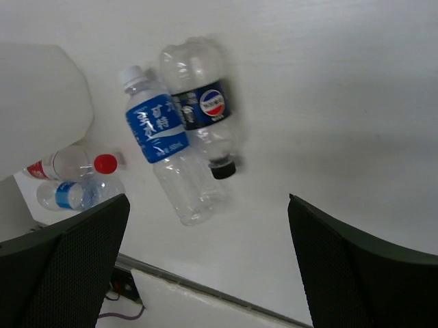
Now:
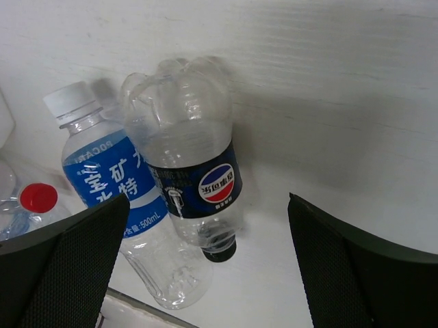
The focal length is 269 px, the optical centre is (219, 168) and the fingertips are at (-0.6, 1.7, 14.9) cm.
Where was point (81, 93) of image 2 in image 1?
[137, 70]
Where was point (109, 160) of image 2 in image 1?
[152, 104]
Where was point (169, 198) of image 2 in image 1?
[186, 116]
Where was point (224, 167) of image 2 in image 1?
[215, 92]
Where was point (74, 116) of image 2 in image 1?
[133, 82]
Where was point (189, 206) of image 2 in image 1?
[197, 118]
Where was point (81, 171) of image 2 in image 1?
[135, 112]
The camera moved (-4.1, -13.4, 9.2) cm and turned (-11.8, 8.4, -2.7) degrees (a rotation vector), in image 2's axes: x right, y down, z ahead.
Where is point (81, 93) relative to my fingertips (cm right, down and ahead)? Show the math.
In image 1: (137, 70)
Lens distortion: small
Corrected for the turn = (137, 70) rotated by (11.8, -8.4, 2.7) degrees = (86, -13)
Shift in y = -13 − 93 = -106 px
Pixels from centre = -13 − 168 = -181 px
Depth = (focal length × move down − pixels from centre × move ahead) ÷ shift = (269 × (-13.4) − (-181) × 9.2) ÷ (-106) = (-3604.6 − (-1665.2)) ÷ (-106) = -1939.4 ÷ (-106) = 18.3 cm
Right of the camera = (x − centre x) × depth ÷ focal length = (81 − 219) × 18.3 ÷ 269 = -9.4 cm
Down from the camera = (y − centre y) × depth ÷ focal length = (93 − 168) × 18.3 ÷ 269 = -5.1 cm
From the fingertips = (right, down, depth) − fingertips = (-9.4, -5.1, 18.3) − (-0.6, 1.7, 14.9) = (-8.8, -6.8, 3.4) cm
Between the fingers? no
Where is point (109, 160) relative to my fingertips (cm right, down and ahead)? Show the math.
In image 1: (152, 104)
Lens distortion: small
Corrected for the turn = (152, 104) rotated by (11.8, -8.4, 2.7) degrees = (106, 32)
Shift in y = 32 − 160 = -128 px
Pixels from centre = 32 − 168 = -136 px
Depth = (focal length × move down − pixels from centre × move ahead) ÷ shift = (269 × (-13.4) − (-136) × 9.2) ÷ (-128) = (-3604.6 − (-1251.2)) ÷ (-128) = -2353.4 ÷ (-128) = 18.4 cm
Right of the camera = (x − centre x) × depth ÷ focal length = (109 − 219) × 18.4 ÷ 269 = -7.5 cm
Down from the camera = (y − centre y) × depth ÷ focal length = (160 − 168) × 18.4 ÷ 269 = -0.5 cm
From the fingertips = (right, down, depth) − fingertips = (-7.5, -0.5, 18.4) − (-0.6, 1.7, 14.9) = (-6.9, -2.2, 3.5) cm
Between the fingers? no
